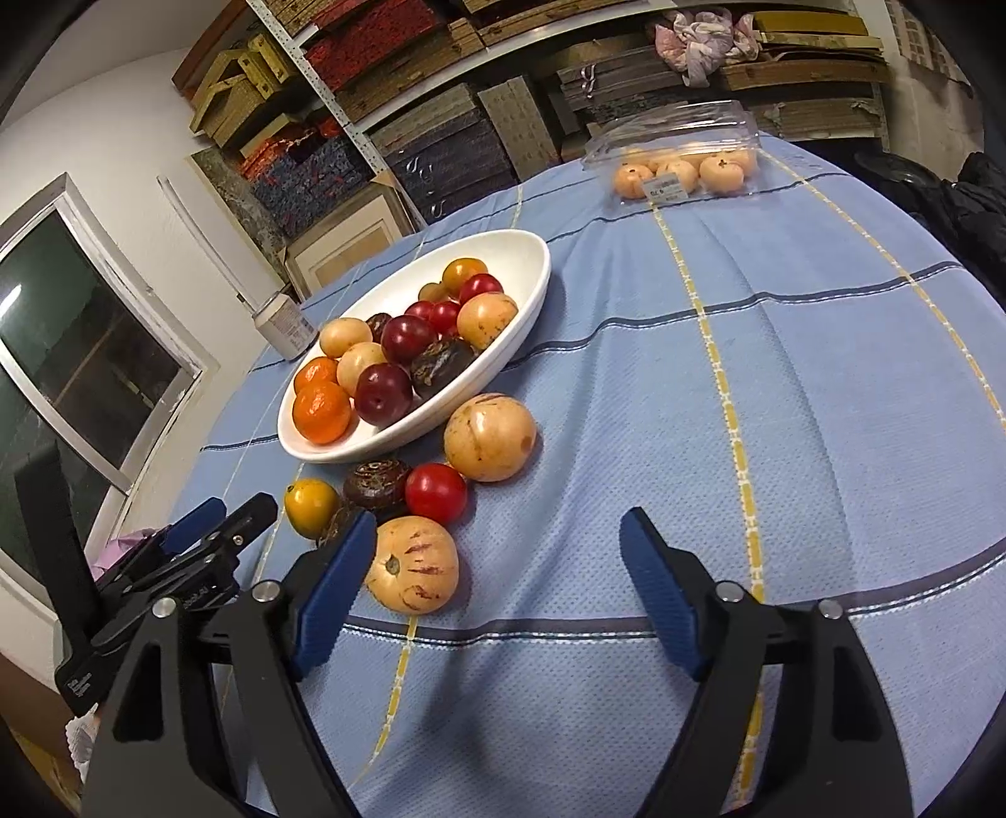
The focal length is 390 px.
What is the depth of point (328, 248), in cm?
131.7
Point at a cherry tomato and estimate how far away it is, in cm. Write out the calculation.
Position in the image: (434, 489)
Edge pixels: (406, 481), (466, 502)
Span in the image = √((466 − 406)² + (502 − 481)²) = 64 px
Physical span ≈ 3.0 cm
Distance from the camera = focal length × physical span ÷ span in the image = 390 × 3.0 ÷ 64 = 18.3 cm
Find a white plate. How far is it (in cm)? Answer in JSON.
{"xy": [515, 257], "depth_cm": 29.9}
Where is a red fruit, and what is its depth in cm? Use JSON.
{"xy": [445, 313], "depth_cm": 27.2}
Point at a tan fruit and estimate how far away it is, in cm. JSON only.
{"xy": [414, 569], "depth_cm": 14.3}
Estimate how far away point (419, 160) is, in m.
1.126
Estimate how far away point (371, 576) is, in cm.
15.2
